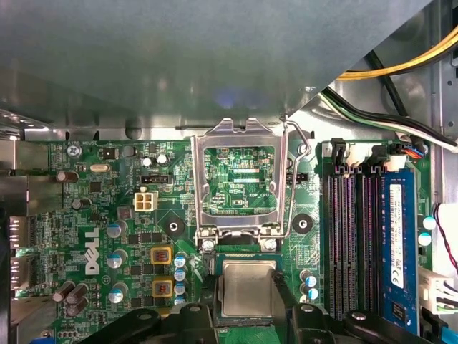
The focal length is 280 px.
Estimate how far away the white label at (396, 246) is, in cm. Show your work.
Physical size ≈ 5.4 cm
Edges: (395, 184), (397, 286)
Apparent size = √((397 - 395)² + (286 - 184)²) = 102 px
Depth = focal length × physical size / apparent size = 280 × 5.4 / 102 = 14.8 cm
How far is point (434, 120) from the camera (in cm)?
18.1
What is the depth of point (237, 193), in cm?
16.7
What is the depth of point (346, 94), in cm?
18.0
